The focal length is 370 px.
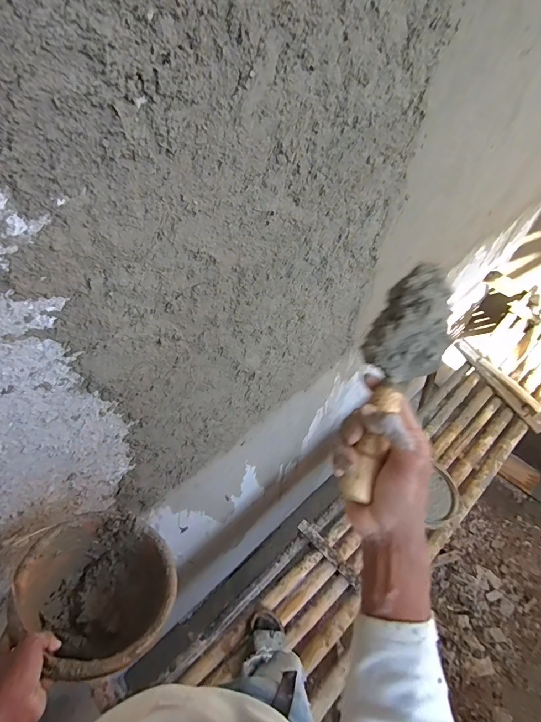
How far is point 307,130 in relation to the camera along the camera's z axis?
621mm

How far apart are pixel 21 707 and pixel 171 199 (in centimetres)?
67.3

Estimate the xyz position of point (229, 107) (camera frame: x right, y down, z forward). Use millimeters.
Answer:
(-56, -341, 494)

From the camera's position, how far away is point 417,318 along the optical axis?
1.365ft

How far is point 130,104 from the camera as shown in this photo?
413mm

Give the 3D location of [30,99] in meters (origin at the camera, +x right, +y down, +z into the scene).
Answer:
(-0.233, -0.253, 0.350)

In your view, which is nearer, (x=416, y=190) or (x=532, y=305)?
(x=416, y=190)

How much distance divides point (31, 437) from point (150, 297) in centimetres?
32.3

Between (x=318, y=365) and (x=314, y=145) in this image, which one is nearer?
(x=314, y=145)

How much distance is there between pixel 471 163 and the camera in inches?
49.04

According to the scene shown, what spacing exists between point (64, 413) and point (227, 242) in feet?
1.39

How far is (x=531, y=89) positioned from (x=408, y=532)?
1441 millimetres

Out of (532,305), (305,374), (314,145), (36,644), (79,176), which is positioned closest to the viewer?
(79,176)

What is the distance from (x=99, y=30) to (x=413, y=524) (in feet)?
1.80

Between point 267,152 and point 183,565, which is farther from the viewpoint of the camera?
point 183,565

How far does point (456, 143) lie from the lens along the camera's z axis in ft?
3.48

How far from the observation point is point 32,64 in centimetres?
33.5

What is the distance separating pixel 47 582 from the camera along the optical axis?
2.201ft

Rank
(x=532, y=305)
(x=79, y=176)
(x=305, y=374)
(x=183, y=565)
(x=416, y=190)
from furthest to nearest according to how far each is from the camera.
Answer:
(x=532, y=305) → (x=183, y=565) → (x=305, y=374) → (x=416, y=190) → (x=79, y=176)

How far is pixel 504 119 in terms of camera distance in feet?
3.87

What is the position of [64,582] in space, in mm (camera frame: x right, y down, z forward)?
(-399, 427, 707)

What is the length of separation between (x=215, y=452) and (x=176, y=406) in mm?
388

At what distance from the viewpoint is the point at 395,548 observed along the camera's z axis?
0.35 metres
